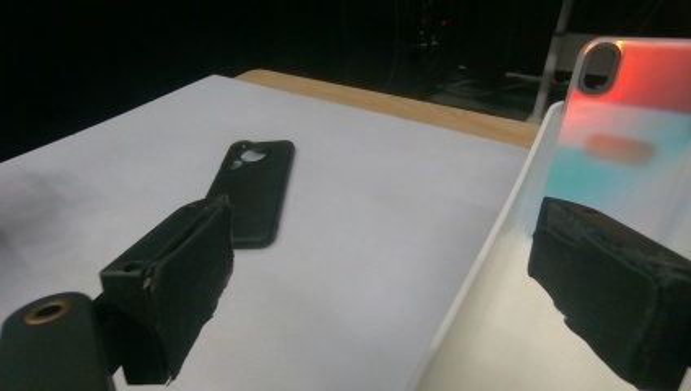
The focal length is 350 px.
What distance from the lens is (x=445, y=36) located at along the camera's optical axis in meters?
1.886

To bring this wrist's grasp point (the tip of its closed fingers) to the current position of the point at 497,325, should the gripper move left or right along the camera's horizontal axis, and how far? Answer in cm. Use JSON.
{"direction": "right", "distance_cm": 8.8}

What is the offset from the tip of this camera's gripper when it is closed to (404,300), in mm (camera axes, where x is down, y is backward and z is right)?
(65, -133, 33)

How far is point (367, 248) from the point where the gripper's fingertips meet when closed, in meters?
0.177

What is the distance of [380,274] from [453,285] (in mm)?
53

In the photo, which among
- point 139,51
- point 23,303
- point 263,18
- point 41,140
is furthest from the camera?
point 263,18

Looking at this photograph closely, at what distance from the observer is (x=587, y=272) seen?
0.073 m

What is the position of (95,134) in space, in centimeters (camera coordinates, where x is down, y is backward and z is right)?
(-8.6, -49.3, -35.0)

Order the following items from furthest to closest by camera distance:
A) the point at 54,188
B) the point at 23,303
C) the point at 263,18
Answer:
the point at 263,18 > the point at 54,188 > the point at 23,303

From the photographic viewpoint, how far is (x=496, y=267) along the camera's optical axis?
24.0cm

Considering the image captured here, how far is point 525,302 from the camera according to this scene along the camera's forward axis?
0.763 ft

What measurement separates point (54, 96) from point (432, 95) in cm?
165.2

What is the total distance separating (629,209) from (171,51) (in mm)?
1381

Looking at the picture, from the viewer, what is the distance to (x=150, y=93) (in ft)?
4.050

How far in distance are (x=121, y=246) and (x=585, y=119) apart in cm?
38.5

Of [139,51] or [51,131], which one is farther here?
[139,51]

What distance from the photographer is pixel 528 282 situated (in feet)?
0.799

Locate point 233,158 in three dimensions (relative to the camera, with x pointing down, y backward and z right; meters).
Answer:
(-0.041, -0.390, -0.122)

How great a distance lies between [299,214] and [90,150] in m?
0.326

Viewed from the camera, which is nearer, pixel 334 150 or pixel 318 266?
pixel 318 266

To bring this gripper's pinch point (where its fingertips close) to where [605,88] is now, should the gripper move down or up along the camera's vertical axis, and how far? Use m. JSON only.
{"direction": "up", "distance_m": 0.079}

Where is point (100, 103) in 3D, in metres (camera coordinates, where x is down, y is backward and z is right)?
(-0.293, -1.114, -0.775)

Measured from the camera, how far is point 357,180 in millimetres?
359

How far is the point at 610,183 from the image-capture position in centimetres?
25.0

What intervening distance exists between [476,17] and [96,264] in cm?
189.6

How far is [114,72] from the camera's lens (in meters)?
1.113

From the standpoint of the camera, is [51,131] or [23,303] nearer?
[23,303]
